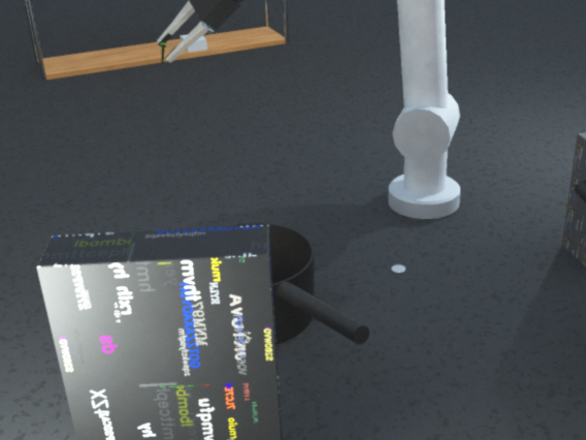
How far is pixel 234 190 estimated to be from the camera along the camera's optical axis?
56.29 inches

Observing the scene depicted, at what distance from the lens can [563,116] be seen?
66.09 inches

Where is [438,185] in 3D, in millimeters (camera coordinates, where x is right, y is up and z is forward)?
(244, 58, 1304)

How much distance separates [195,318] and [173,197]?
747mm

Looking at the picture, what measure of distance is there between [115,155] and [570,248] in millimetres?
900

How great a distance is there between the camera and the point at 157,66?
6.899ft

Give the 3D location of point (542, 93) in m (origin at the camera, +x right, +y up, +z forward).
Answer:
(0.579, 0.294, 1.806)

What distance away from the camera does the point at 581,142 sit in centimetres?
112.0

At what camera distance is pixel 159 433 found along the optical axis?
0.753m

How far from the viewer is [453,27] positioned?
232.5cm

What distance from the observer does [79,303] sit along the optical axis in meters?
0.678

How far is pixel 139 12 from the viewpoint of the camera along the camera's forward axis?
263.3 centimetres

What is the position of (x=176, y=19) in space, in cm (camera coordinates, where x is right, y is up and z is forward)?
(-20.3, 35.2, 136.6)

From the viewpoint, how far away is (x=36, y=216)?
1373 mm
